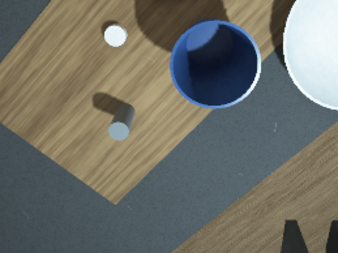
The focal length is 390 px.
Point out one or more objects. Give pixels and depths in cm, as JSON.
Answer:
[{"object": "cylinder", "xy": [121, 121], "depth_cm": 43.6}, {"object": "cup", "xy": [214, 64], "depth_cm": 45.5}, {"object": "cap", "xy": [115, 35], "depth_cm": 43.8}]

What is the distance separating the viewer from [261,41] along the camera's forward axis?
445 mm

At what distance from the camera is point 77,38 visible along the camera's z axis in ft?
1.488

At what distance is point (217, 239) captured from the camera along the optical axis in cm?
138.3

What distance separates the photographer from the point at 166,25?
1.451 ft

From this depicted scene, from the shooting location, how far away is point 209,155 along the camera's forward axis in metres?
0.513

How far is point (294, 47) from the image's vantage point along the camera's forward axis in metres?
0.427

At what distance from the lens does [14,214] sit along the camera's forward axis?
0.561 meters

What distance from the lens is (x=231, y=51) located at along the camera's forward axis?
448 millimetres
